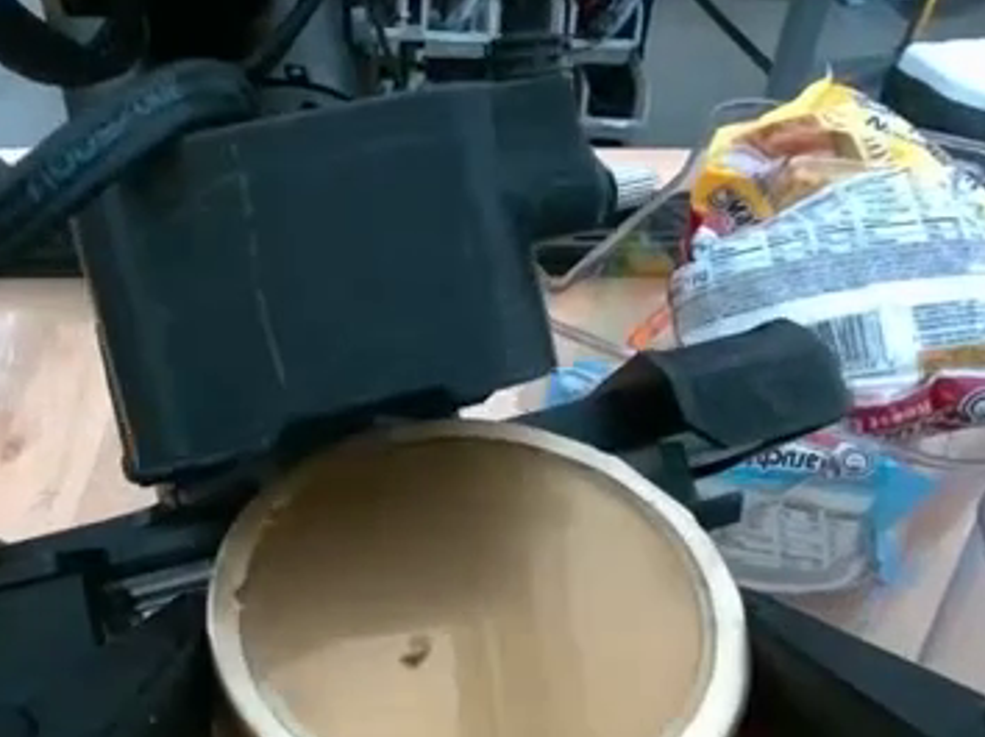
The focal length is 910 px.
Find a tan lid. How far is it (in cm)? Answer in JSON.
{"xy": [479, 649], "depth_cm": 10.3}
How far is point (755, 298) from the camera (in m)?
0.321
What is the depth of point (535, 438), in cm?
11.3
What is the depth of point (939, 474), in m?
0.261
